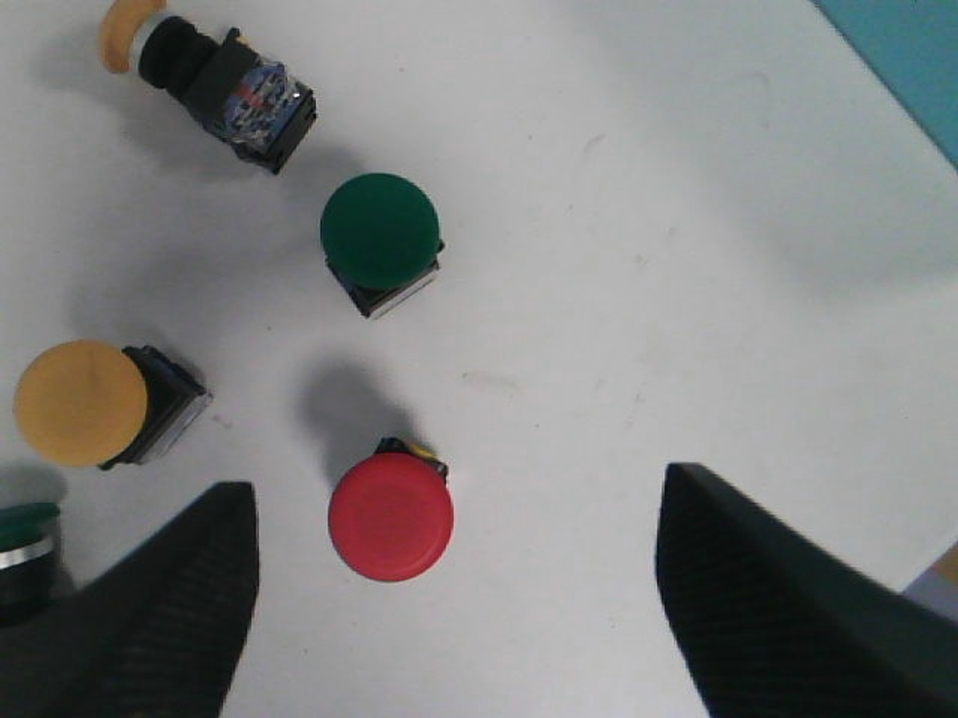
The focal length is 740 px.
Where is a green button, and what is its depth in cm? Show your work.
Location: (380, 223)
Endpoints: (331, 270), (430, 201)
Size in the image = √((430 − 331)² + (270 − 201)²) = 121 px
Physical size ≈ 4.0 cm
Depth = focal length × physical size / size in the image = 740 × 4.0 / 121 = 24.5 cm
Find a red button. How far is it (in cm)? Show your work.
Location: (391, 515)
Endpoints: (350, 469), (440, 559)
Size in the image = √((440 − 350)² + (559 − 469)²) = 127 px
Physical size ≈ 4.0 cm
Depth = focal length × physical size / size in the image = 740 × 4.0 / 127 = 23.3 cm
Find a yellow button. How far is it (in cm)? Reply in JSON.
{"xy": [80, 403], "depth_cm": 22.6}
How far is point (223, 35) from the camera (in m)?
0.321
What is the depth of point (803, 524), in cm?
31.9
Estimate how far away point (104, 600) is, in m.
0.078
